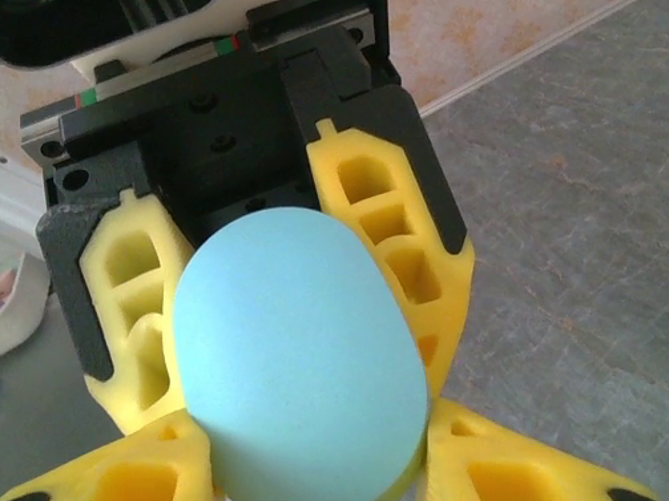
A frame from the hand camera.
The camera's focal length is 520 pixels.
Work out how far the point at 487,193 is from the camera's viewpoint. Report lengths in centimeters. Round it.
Approx. 52 cm
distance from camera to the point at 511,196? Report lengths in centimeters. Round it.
Approx. 51 cm
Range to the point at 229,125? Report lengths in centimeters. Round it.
Approx. 13 cm
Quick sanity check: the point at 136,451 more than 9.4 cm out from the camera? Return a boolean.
False
